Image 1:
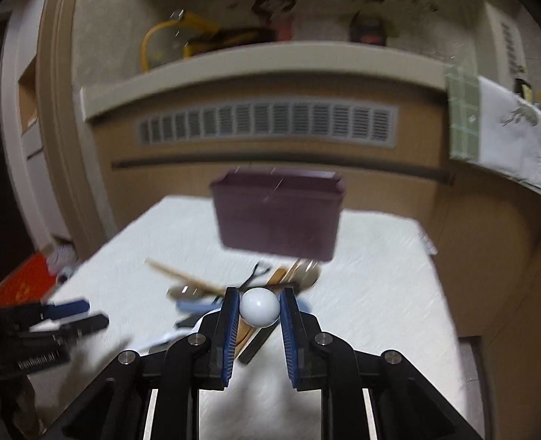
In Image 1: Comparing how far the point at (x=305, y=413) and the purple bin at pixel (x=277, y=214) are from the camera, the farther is the purple bin at pixel (x=277, y=214).
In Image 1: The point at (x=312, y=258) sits 32.6 centimeters from the camera.
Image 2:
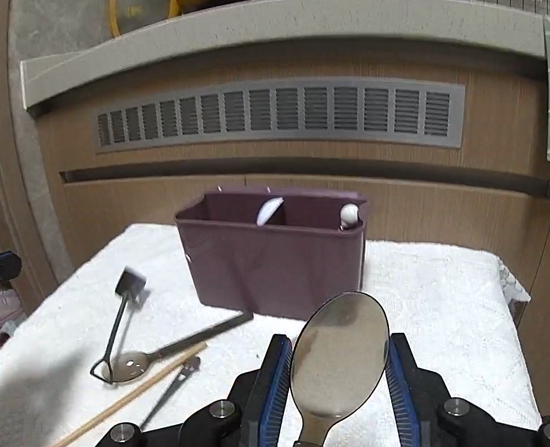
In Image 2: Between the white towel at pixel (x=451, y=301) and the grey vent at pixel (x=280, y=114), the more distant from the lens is the grey vent.
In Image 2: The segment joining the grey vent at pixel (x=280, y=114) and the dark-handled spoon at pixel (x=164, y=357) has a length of 31.9 centimeters.
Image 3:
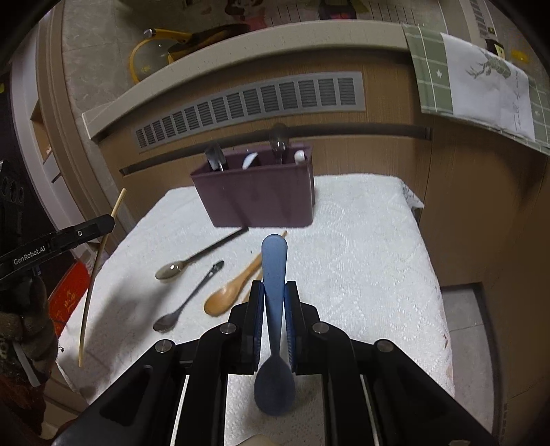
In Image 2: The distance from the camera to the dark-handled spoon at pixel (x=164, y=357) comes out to 29.9 centimeters.
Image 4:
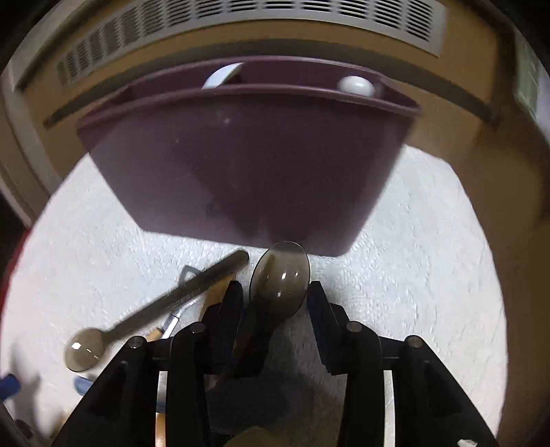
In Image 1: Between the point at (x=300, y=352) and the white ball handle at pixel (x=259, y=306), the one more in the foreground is the point at (x=300, y=352).
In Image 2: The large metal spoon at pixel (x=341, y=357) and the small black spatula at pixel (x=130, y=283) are 30.6 centimeters apart.
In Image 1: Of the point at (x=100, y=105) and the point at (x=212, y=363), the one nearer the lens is the point at (x=212, y=363).
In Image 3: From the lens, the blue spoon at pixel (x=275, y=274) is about 11.5 centimeters away.
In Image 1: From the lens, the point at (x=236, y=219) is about 32.8 centimeters away.
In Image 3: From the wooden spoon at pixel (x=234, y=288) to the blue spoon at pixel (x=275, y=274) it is 14.5 centimeters.
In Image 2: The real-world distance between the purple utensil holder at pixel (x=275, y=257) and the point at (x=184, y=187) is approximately 28.1 centimeters.
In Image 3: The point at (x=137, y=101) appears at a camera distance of 36.5 centimeters.
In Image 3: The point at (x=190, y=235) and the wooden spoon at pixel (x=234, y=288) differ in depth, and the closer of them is the wooden spoon at pixel (x=234, y=288).
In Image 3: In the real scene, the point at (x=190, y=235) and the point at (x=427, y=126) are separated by 51.6 centimeters, point to point.
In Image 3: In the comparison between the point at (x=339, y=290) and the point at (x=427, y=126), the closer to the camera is the point at (x=339, y=290).
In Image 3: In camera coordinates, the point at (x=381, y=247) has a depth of 25.6 centimeters.
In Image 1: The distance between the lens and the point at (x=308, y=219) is 29.8 centimeters.
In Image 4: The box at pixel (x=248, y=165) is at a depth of 8.7 centimeters.
